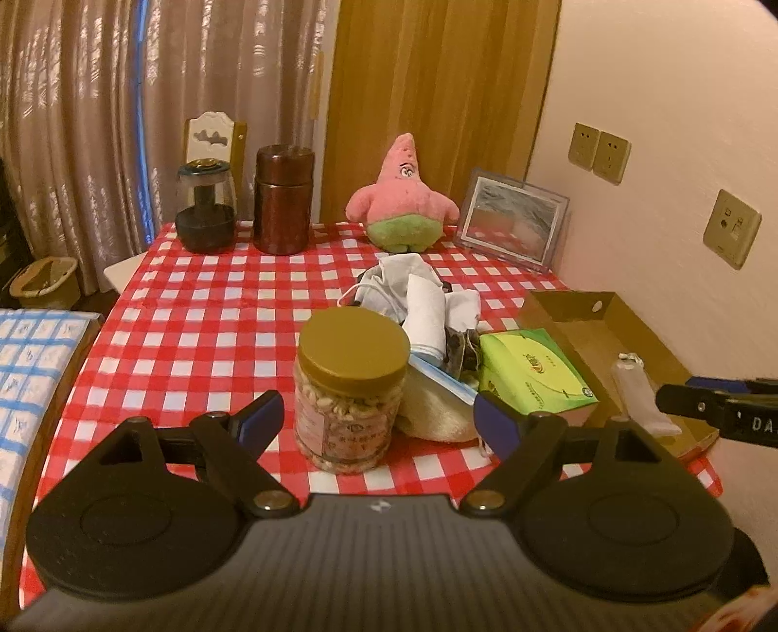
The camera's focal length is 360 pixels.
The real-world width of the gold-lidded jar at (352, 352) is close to 90 millimeters.
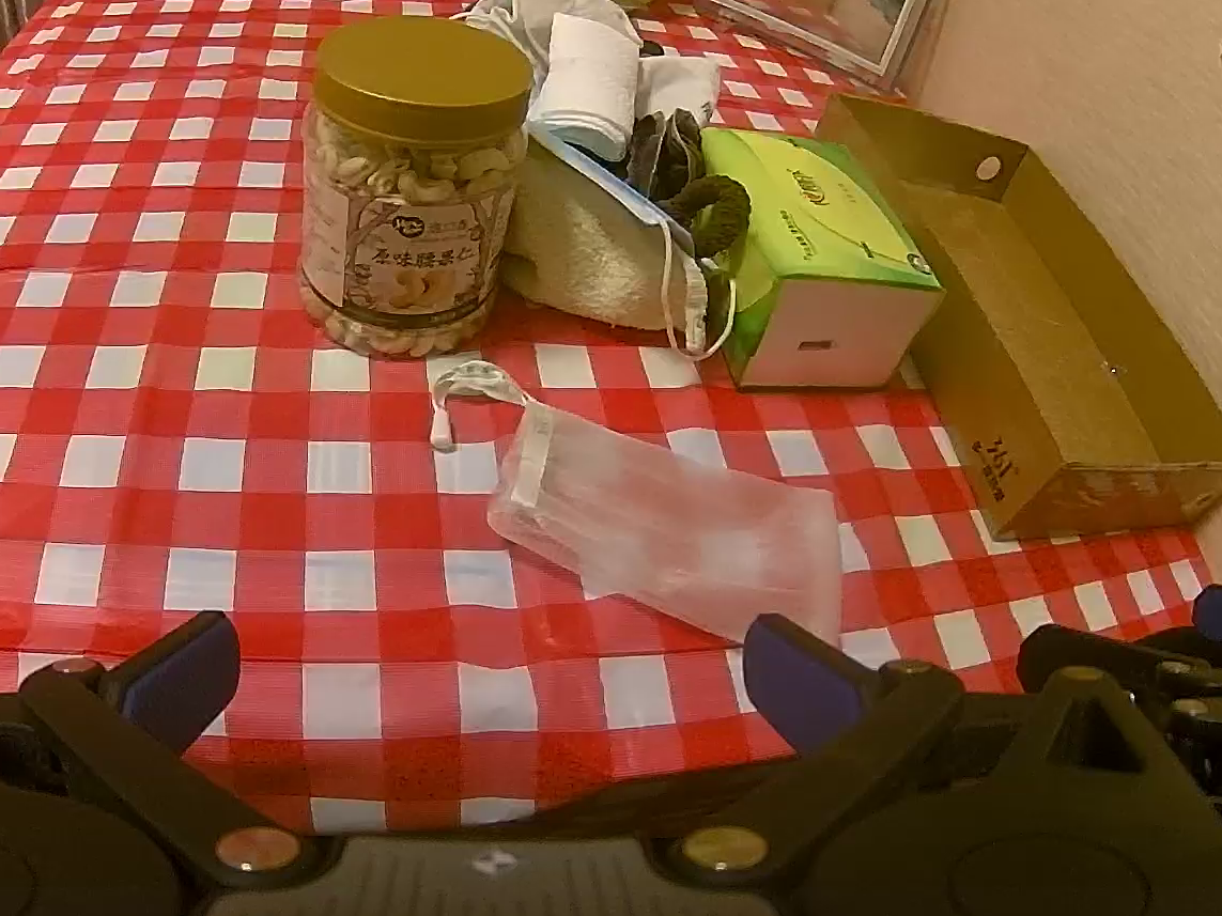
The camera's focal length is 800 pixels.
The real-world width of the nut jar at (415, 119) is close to 90 millimeters.
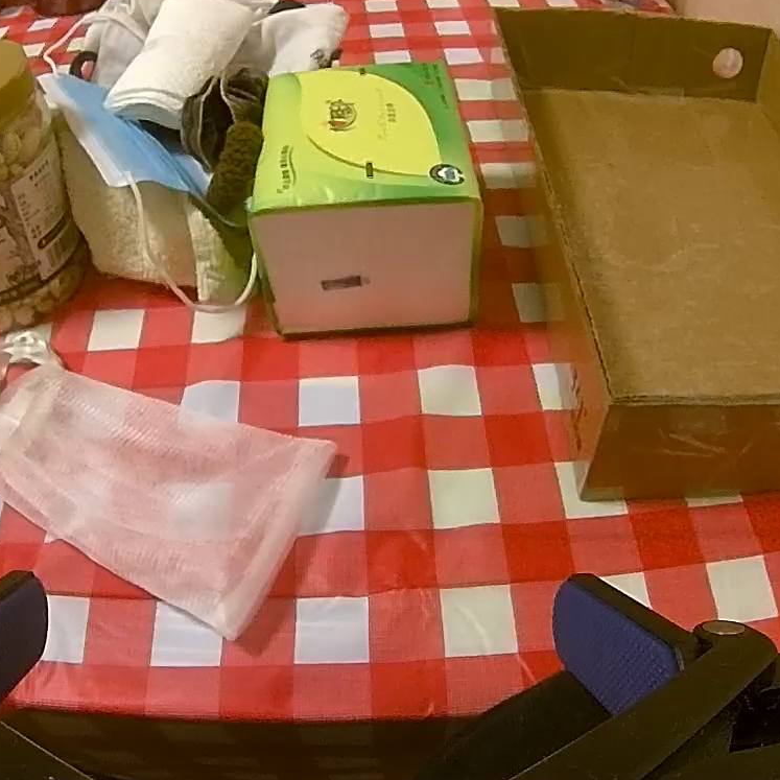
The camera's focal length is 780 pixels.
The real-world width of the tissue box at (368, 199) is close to 96 millimeters.
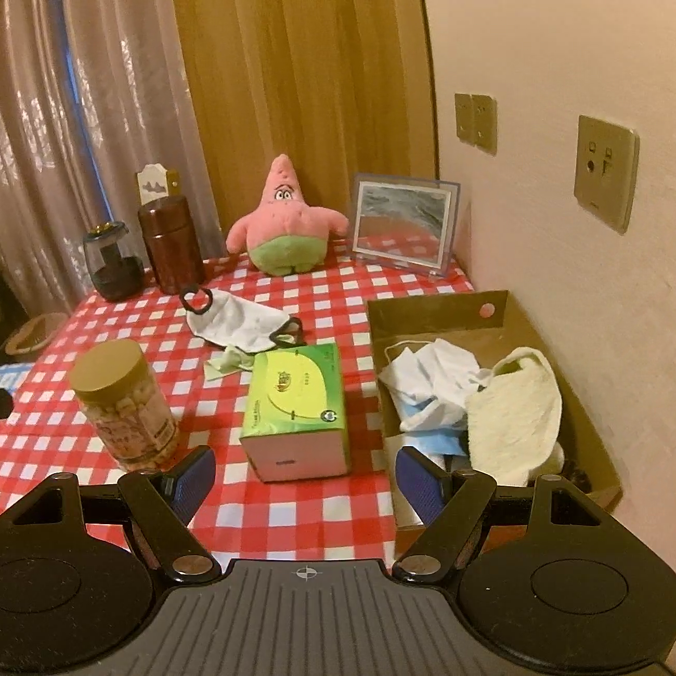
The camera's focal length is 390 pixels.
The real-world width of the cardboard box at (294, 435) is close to 96 millimeters.
